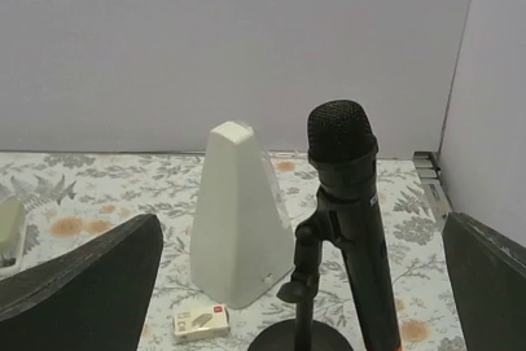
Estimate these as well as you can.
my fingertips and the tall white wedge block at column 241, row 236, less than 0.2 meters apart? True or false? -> False
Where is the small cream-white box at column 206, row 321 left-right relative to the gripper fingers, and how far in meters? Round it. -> About 0.10 meters to the left.
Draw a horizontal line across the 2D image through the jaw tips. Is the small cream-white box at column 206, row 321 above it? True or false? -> False.
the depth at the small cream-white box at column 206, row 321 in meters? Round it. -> About 0.53 meters from the camera.
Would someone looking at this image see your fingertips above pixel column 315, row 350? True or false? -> True.
